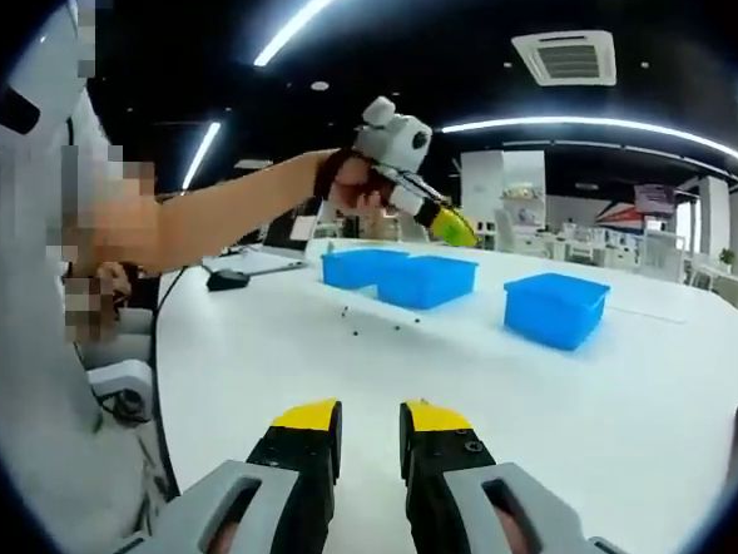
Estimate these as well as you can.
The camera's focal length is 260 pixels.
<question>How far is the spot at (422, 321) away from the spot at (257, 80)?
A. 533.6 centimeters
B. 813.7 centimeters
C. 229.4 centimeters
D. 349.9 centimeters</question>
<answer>D.</answer>
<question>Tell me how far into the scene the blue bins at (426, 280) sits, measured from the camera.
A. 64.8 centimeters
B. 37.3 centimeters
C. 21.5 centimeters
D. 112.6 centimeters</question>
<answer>B.</answer>
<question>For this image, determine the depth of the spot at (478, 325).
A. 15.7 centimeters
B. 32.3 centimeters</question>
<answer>B.</answer>
